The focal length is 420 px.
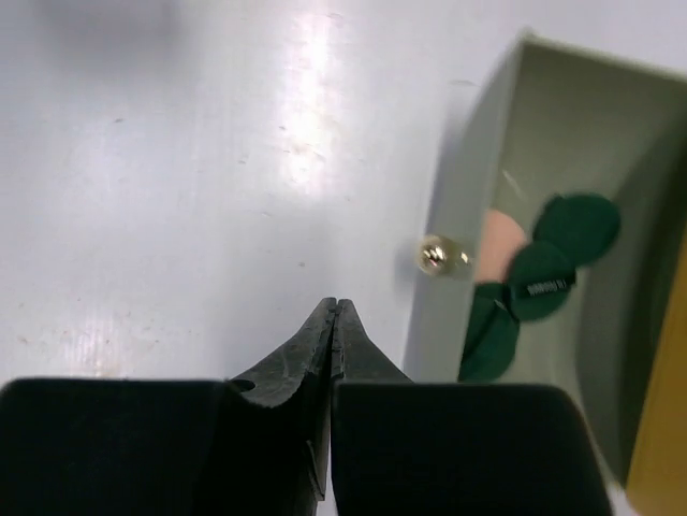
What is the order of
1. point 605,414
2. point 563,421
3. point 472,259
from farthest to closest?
point 605,414
point 472,259
point 563,421

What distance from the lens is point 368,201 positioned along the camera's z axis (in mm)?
279

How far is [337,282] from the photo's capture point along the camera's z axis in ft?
0.924

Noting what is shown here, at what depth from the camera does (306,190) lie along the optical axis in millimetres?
273

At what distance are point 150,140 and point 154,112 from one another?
17mm

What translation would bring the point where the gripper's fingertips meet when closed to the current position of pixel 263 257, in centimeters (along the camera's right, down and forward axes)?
(-5.2, -1.7, 12.5)

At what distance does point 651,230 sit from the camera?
255 millimetres

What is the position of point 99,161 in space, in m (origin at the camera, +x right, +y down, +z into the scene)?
(-0.155, -0.057, 0.255)

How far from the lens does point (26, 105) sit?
24.7 cm

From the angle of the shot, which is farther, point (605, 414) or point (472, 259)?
point (605, 414)

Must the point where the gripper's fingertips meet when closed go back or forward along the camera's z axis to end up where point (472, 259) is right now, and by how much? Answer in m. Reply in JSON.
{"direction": "forward", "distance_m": 0.049}

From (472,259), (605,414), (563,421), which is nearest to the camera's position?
(563,421)

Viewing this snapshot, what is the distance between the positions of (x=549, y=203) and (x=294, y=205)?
162 millimetres

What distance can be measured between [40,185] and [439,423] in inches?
11.82

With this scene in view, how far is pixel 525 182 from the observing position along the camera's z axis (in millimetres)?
263

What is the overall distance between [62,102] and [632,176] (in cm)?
34.8

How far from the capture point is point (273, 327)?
0.279 metres

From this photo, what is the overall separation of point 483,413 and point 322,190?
25.0 centimetres

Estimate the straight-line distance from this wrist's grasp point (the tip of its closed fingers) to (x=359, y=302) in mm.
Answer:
137

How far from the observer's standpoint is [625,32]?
29.0cm

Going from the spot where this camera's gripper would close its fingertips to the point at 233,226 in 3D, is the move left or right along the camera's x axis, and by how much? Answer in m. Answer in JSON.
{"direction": "left", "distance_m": 0.071}

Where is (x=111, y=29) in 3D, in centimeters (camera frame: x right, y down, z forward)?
(-14.4, -13.4, 24.9)

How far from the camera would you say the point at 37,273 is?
25.7cm

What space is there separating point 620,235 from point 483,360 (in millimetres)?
119

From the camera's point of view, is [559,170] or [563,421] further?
[559,170]

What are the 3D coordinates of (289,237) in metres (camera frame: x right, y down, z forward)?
(-0.041, -0.012, 0.275)

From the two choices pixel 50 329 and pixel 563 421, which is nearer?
pixel 563 421
